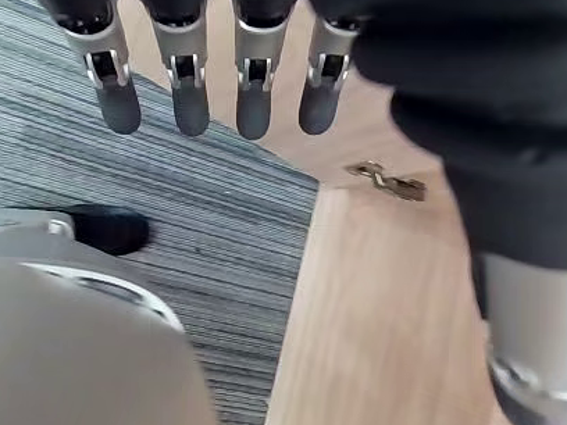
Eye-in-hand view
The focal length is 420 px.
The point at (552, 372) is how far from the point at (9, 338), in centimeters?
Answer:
11.3 centimeters
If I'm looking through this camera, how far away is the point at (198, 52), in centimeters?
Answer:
13.6 centimeters
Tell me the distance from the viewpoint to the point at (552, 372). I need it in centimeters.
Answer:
6.6 centimeters
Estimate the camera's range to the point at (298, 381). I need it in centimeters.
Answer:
60.7 centimeters
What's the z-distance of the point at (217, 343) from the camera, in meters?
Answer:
0.623 meters
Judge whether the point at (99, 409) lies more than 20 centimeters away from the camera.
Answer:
Nope
